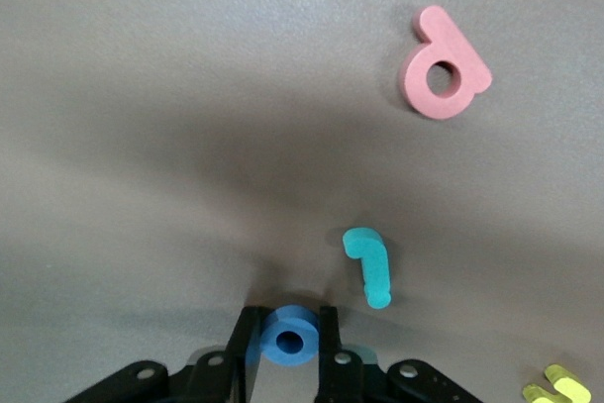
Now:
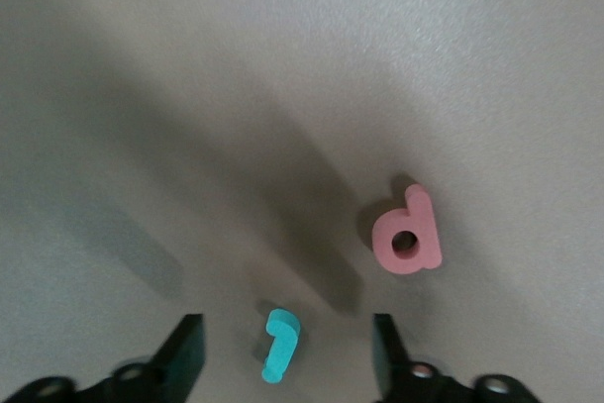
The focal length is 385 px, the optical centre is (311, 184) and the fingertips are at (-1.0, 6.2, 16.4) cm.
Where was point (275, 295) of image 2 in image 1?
[339, 218]
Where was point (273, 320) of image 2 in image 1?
[350, 242]
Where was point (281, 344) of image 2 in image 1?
[371, 261]
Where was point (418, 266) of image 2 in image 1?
[469, 96]
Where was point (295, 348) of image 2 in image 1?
[387, 258]
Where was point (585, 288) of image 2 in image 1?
out of view
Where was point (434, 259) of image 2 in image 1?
[482, 78]
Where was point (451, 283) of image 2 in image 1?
[514, 99]
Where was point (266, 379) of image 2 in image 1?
[376, 307]
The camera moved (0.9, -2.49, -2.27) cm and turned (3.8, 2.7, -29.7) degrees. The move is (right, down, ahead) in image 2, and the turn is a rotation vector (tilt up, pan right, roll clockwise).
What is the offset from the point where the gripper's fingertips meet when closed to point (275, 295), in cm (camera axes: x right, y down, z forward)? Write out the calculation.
Match in image 1: (339, 218)
Lens distortion: small
Without the rotation = (339, 218) rotated by (-3.8, -2.7, 29.7) degrees = (295, 248)
Disparity in y = 248 - 295 = -47 px
Pixels from centre = 248 - 184 = 64 px
Depth = (focal length * move down - pixels from centre * move ahead) / disparity = (385 * (-2.49) - 64 * (-2.27)) / (-47) = (-958.65 - (-145.28)) / (-47) = -813.37 / (-47) = 17.3 cm
Right of the camera = (x - centre x) * depth / focal length = (275 - 311) * 17.3 / 385 = -1.6 cm
Down from the camera = (y - centre y) * depth / focal length = (295 - 184) * 17.3 / 385 = 5.0 cm
From the fingertips = (right, down, depth) - fingertips = (-1.6, 5.0, 17.3) - (-1.0, 6.2, 16.4) = (-0.6, -1.2, 0.9) cm
Between the fingers? maybe
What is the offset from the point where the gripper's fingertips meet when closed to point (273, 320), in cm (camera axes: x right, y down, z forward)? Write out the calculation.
Match in image 1: (350, 242)
Lens distortion: small
Without the rotation = (350, 242) rotated by (-3.8, -2.7, 29.7) degrees = (292, 274)
Disparity in y = 274 - 320 = -46 px
Pixels from centre = 274 - 184 = 90 px
Depth = (focal length * move down - pixels from centre * move ahead) / disparity = (385 * (-2.49) - 90 * (-2.27)) / (-46) = (-958.65 - (-204.3)) / (-46) = -754.35 / (-46) = 16.4 cm
Right of the camera = (x - centre x) * depth / focal length = (273 - 311) * 16.4 / 385 = -1.6 cm
Down from the camera = (y - centre y) * depth / focal length = (320 - 184) * 16.4 / 385 = 5.8 cm
From the fingertips = (right, down, depth) - fingertips = (-1.6, 5.8, 16.4) - (-1.0, 6.2, 16.4) = (-0.6, -0.4, 0.0) cm
Between the fingers? yes
